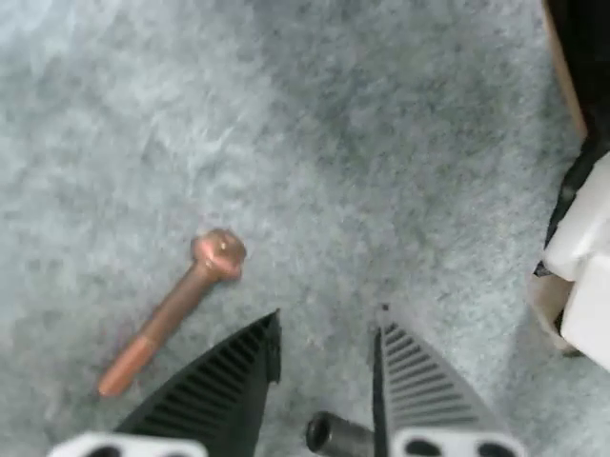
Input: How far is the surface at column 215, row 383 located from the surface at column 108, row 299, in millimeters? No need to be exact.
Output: Approx. 88 mm.
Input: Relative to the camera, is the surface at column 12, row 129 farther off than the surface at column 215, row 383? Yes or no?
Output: Yes.
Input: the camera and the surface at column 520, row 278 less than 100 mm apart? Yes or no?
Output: No.
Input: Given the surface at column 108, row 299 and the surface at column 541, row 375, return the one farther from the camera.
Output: The surface at column 541, row 375.
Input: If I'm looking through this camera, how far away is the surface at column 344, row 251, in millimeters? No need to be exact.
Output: Approx. 176 mm.
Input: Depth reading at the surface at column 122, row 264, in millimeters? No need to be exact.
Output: Approx. 156 mm.
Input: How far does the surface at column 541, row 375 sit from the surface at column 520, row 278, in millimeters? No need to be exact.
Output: Approx. 74 mm.
